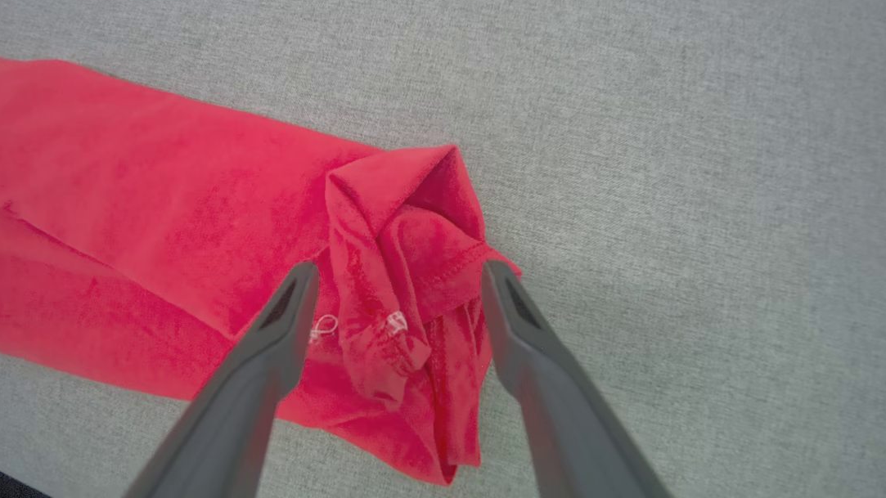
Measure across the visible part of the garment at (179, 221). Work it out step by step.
Real span: about 13.8 cm
Edge pixels: (143, 392), (205, 103)
Span in pixels = sqrt((205 - 143)^2 + (392 - 103)^2) = 296 px
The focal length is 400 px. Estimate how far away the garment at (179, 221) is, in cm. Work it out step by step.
Depth = focal length * real span / span in pixels = 400 * 13.8 / 296 = 18.6 cm
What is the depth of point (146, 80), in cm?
20.3
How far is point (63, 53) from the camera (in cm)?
21.4
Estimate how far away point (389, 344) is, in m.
0.137
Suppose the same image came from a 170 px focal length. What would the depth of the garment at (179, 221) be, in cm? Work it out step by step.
Depth = focal length * real span / span in pixels = 170 * 13.8 / 296 = 7.9 cm
